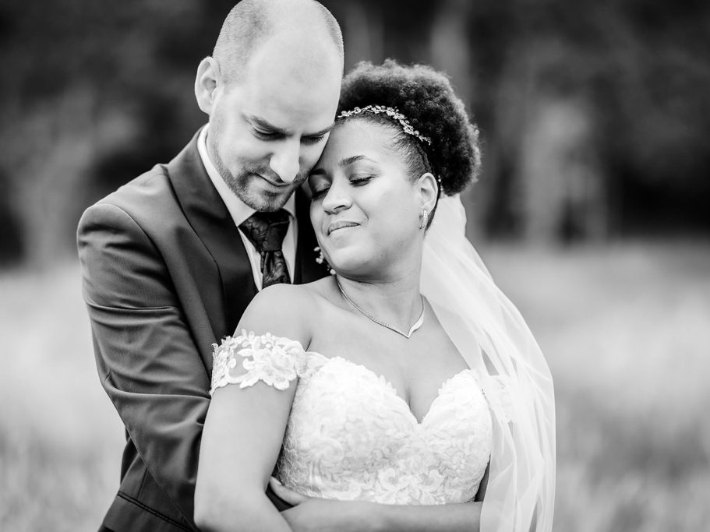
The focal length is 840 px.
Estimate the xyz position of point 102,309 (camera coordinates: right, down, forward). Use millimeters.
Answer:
(-851, 147, 2822)

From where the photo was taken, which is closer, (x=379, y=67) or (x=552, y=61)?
(x=379, y=67)

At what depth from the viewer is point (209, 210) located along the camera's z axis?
303 centimetres

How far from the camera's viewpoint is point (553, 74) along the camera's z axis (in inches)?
653

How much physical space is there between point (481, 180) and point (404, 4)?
4.03m

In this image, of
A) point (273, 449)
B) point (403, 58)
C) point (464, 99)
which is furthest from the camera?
point (403, 58)

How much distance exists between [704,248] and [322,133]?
15699 millimetres

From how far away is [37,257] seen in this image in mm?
16254

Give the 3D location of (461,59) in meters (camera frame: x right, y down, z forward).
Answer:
(2.14, -4.15, 16.86)

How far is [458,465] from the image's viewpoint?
9.27ft

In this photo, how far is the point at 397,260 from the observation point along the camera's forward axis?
310 cm

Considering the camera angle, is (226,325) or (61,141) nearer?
(226,325)

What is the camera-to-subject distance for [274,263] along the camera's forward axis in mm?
3164

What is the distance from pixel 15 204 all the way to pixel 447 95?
1637cm

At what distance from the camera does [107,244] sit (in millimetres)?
2867

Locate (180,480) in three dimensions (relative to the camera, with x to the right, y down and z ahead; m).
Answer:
(-0.53, 0.65, 2.55)

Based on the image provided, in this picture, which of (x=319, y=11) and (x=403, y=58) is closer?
(x=319, y=11)

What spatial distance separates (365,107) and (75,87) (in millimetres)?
14688

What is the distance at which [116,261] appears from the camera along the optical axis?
283 centimetres

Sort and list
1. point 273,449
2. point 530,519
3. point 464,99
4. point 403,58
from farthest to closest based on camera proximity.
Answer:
point 403,58, point 464,99, point 530,519, point 273,449

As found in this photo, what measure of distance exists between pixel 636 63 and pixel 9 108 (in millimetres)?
12423

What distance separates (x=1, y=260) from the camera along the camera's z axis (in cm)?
1893

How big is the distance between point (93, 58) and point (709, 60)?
1234 cm
